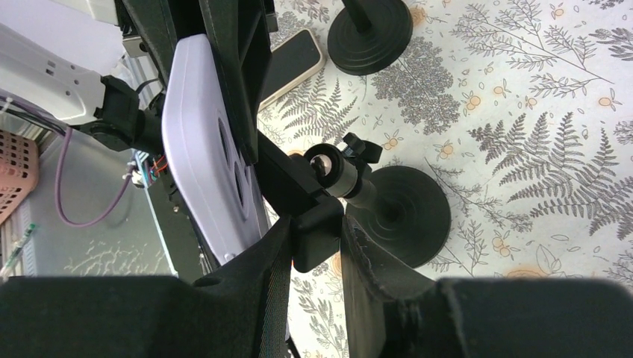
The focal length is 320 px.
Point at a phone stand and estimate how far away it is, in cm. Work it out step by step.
Position in the image: (372, 25)
Endpoints: (328, 37), (410, 37)
Apparent span = 410 - 328 = 82 px
Physical span ≈ 10.9 cm
Depth = focal length * physical span / apparent span = 320 * 10.9 / 82 = 42.5 cm
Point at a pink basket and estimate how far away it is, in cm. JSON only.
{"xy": [19, 148], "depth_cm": 73.1}
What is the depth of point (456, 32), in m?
0.37
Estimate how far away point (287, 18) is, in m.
0.50
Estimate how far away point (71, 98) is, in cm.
38.1
